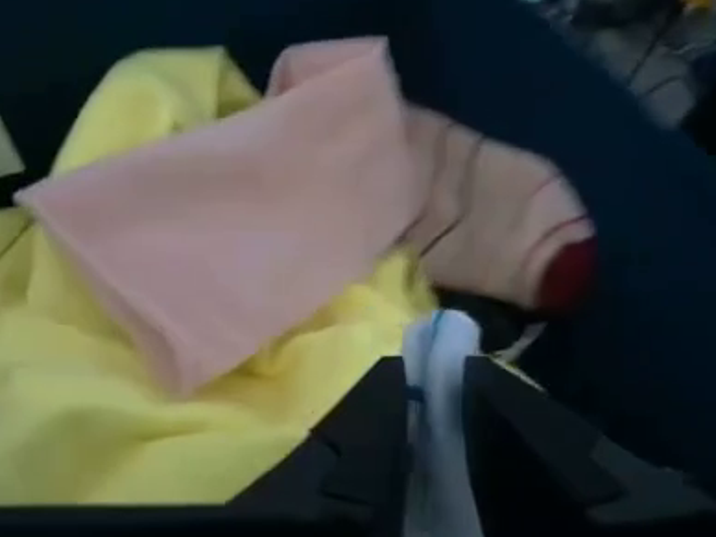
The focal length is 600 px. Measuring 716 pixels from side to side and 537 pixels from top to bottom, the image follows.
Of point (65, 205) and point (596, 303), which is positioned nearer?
point (65, 205)

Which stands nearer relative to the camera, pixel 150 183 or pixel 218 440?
pixel 218 440

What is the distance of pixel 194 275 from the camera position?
0.209 metres

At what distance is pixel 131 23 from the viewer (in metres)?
0.237

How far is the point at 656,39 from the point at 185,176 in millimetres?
2394

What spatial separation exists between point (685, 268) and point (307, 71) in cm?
17.8

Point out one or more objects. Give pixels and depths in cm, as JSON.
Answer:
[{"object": "yellow garment", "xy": [4, 401], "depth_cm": 17.1}, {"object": "thin white cloth", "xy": [440, 410], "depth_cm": 10.1}]

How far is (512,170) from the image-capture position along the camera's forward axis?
28.1cm

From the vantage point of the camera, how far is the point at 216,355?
0.195m

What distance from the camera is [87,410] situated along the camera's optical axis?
0.169 metres

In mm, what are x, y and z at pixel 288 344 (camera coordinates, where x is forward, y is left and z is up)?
(210, 24, -27)

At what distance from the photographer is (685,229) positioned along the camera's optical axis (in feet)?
0.760

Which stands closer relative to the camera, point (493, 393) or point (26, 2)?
point (493, 393)

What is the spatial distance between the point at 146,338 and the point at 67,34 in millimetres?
122

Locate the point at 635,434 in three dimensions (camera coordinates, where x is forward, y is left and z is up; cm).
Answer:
(27.5, -13.1, -7.8)

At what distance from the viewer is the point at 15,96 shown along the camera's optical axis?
23.2 centimetres

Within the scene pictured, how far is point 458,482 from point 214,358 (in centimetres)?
11.4

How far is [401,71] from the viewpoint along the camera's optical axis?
1.049 ft
